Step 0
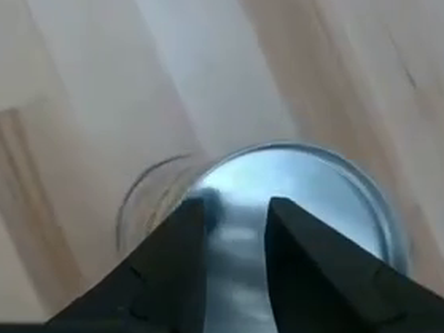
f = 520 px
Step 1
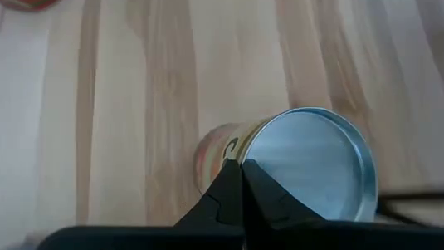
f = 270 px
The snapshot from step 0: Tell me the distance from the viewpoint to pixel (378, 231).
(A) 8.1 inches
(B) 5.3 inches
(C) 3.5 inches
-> (B) 5.3 inches
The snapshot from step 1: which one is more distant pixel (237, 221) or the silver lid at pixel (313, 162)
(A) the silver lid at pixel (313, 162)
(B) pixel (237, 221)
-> (A) the silver lid at pixel (313, 162)
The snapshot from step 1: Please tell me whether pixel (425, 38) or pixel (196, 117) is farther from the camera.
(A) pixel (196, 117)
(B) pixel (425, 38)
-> (B) pixel (425, 38)
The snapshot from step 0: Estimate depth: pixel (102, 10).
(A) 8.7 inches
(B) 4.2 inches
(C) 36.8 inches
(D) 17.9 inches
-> (A) 8.7 inches
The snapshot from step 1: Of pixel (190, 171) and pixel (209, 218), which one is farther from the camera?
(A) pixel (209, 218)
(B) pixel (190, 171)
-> (B) pixel (190, 171)
